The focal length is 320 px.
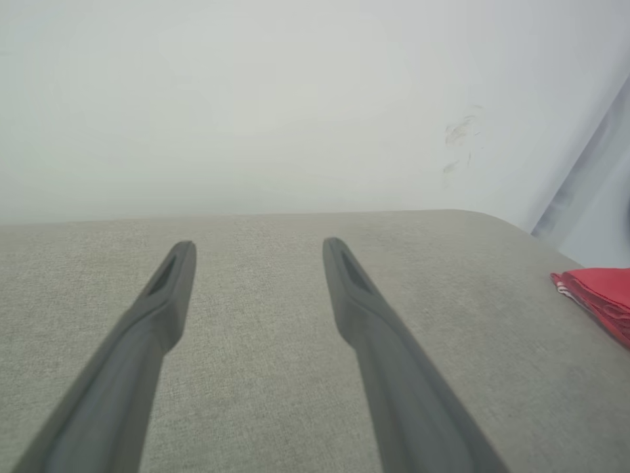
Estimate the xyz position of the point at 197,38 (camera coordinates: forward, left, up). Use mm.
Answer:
(443, 170, 291)

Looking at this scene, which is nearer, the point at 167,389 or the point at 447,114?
the point at 167,389

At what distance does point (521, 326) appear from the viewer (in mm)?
352

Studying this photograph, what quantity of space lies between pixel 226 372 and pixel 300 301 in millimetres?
99

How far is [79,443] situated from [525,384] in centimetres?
33.0

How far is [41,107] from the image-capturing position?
0.398 metres

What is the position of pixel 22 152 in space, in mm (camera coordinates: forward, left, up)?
(415, 431, 124)

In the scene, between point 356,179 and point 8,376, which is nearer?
point 8,376

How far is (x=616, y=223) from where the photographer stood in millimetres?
966

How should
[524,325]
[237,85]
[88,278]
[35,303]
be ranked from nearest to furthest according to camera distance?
1. [35,303]
2. [88,278]
3. [524,325]
4. [237,85]

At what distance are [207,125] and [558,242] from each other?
1064 mm

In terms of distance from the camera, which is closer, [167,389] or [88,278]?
[167,389]

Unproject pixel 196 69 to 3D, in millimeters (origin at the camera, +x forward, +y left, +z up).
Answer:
(462, 179, 255)

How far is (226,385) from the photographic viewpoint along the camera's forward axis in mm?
216

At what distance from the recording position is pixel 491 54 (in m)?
0.685

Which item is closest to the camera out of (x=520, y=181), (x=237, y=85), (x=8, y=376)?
(x=8, y=376)

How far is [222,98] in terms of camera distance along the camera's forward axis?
1.641ft

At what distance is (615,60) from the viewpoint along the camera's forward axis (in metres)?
0.851

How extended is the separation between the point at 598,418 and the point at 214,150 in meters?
0.563

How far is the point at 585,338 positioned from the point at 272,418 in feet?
1.145

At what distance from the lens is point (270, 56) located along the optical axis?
1.643 feet

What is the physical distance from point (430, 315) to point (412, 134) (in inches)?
19.19

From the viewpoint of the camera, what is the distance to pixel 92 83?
1.349ft
